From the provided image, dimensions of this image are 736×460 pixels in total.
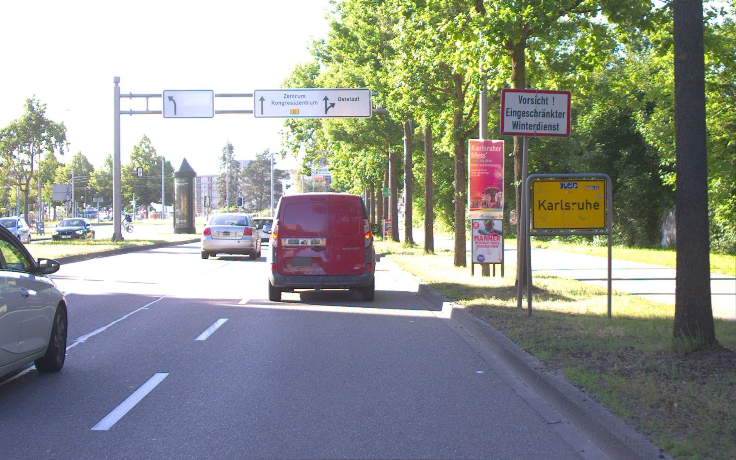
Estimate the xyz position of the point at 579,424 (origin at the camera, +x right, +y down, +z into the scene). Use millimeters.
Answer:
(1480, 1373, 9089)

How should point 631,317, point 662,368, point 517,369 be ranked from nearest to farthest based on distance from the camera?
point 662,368 < point 517,369 < point 631,317

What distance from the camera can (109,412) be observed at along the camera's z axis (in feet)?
31.7

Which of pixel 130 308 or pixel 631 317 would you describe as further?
pixel 130 308

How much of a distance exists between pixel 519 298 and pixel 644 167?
33.6m

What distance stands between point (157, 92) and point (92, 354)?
43.4 meters

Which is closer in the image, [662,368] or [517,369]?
[662,368]

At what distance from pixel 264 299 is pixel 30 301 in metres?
11.3

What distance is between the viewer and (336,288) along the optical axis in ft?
67.4

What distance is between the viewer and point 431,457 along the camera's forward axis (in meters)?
8.01

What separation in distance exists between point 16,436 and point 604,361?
16.8 feet

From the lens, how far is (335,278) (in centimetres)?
2045

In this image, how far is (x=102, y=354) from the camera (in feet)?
44.1

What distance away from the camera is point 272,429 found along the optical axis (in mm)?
9044

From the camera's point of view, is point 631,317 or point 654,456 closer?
point 654,456

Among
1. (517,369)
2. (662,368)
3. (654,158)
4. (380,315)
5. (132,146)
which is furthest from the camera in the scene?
(132,146)

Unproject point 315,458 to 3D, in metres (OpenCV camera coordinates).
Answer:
(-0.31, 1.41, 7.98)

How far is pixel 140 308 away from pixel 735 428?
12.7 m

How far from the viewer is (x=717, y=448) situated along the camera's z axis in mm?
7305

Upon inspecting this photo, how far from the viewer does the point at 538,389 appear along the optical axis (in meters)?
10.9

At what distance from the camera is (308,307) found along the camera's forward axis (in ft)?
65.5

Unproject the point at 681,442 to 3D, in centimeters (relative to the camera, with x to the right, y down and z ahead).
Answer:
(182, 124, 757)

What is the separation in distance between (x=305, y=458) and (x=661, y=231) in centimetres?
4782
